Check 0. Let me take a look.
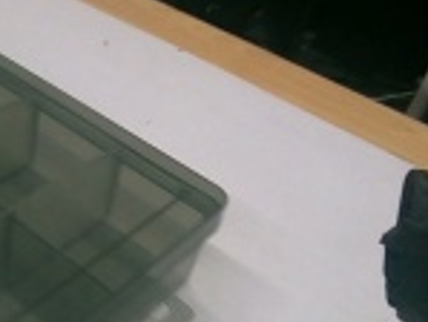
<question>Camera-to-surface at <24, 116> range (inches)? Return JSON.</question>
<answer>{"value_in": 10.6}</answer>
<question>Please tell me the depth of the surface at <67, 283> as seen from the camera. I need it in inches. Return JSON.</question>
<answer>{"value_in": 7.4}</answer>
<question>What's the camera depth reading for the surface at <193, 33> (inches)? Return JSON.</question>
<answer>{"value_in": 20.3}</answer>
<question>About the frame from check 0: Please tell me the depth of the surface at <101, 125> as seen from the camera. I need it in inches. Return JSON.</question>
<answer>{"value_in": 10.3}</answer>
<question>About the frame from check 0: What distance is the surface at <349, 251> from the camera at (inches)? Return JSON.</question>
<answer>{"value_in": 12.3}</answer>
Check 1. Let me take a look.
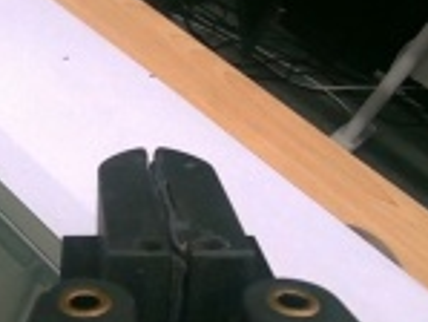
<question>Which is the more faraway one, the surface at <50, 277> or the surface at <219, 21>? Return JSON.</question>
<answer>{"value": "surface at <219, 21>"}</answer>
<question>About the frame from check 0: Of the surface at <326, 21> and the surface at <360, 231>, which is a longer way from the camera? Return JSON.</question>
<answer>{"value": "surface at <326, 21>"}</answer>
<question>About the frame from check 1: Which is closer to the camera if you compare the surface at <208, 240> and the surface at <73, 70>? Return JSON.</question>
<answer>{"value": "surface at <208, 240>"}</answer>
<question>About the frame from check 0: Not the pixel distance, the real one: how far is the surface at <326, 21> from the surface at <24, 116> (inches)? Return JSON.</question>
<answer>{"value_in": 73.1}</answer>
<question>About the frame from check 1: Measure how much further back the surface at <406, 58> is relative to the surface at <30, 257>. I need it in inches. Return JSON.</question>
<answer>{"value_in": 53.8}</answer>
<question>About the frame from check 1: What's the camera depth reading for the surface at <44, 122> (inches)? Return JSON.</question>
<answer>{"value_in": 11.5}</answer>
